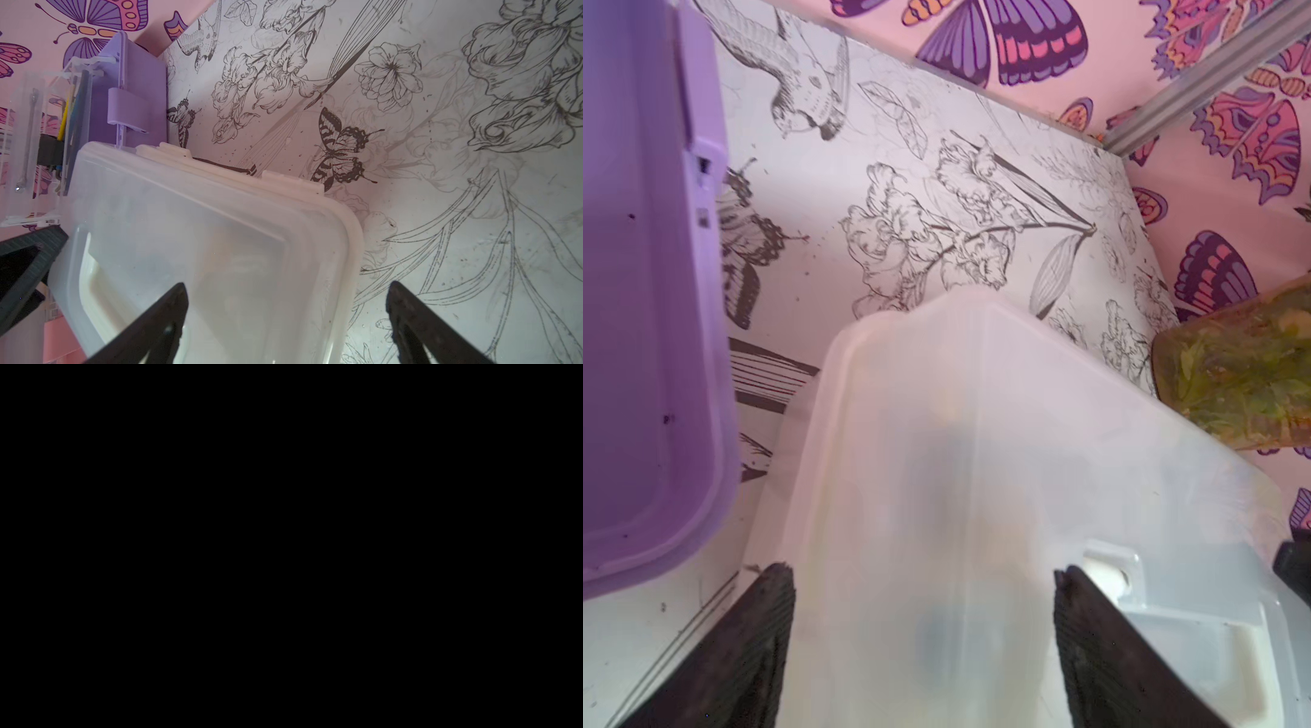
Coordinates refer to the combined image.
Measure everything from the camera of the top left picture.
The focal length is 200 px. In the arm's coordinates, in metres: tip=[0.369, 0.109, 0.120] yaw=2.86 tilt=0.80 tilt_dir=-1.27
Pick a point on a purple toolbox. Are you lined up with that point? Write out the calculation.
Purple toolbox: at (129, 91)
Going straight down, the gripper lands at: (346, 257)
Offset right in the image ≈ -0.284 m
Offset up in the image ≈ 0.201 m
Image right, in the arm's axes = (cos(yaw), sin(yaw)) = (cos(2.86), sin(2.86)) = (-0.961, 0.278)
Image up, in the arm's axes = (-sin(yaw), cos(yaw)) = (-0.278, -0.961)
Move = offset right · image right + offset up · image up = -0.284 · (-0.961, 0.278) + 0.201 · (-0.278, -0.961) = (0.217, -0.272) m
Goal = tip + move = (0.369, 0.109) + (0.217, -0.272) = (0.586, -0.163) m
Length of the move = √(0.217² + (-0.272)²) = 0.348 m
Lined up (within 0.02 m)? 0.348 ≥ 0.02, so no
